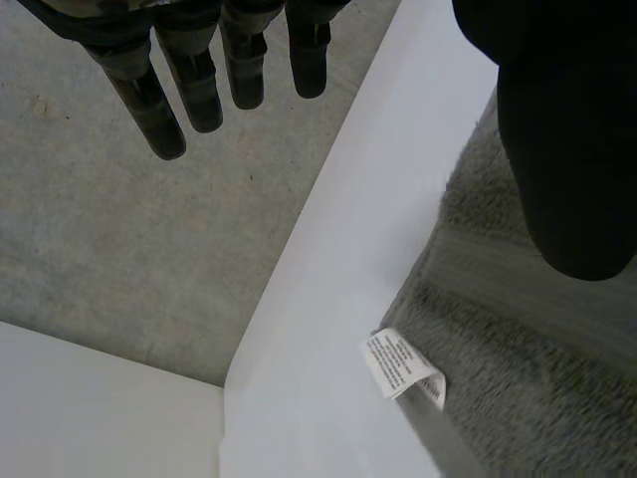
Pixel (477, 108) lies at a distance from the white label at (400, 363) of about 19.0 cm.
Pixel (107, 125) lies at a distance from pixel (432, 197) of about 51.1 cm.
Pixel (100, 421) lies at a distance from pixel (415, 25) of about 64.5 cm.
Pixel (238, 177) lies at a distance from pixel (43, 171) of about 28.2 cm.
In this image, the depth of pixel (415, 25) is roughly 50.1 cm.
